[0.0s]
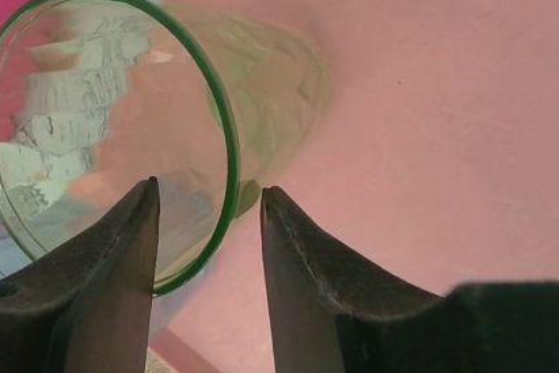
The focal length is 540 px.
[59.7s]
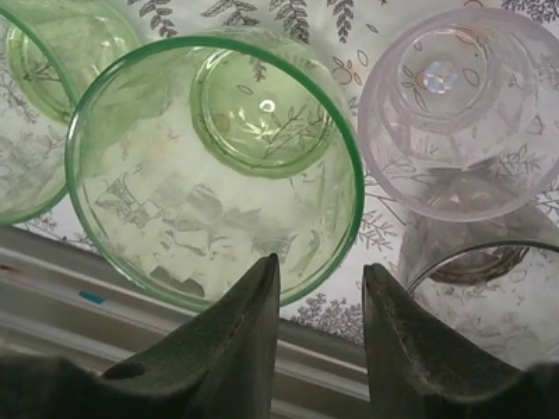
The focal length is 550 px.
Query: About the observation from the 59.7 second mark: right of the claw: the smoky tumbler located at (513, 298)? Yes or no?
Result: yes
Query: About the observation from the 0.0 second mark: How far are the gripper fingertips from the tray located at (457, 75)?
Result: I'd put it at 14 cm.
